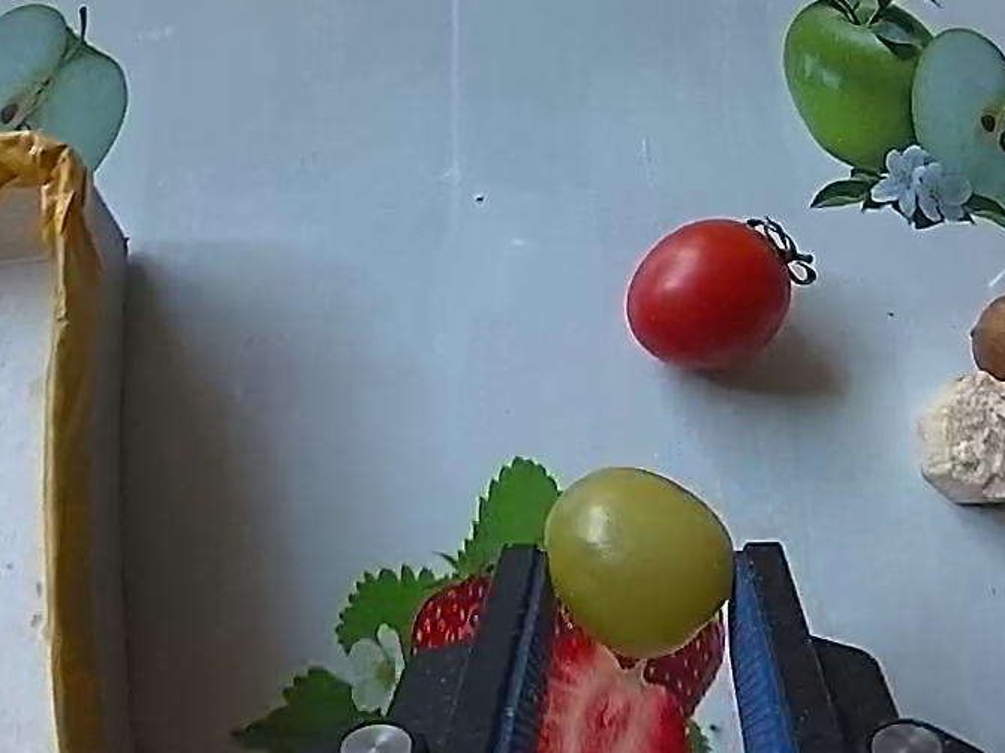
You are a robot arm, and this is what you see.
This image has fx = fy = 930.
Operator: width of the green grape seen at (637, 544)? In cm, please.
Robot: 2.5 centimetres
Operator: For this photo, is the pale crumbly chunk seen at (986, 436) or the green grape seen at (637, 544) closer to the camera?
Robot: The green grape
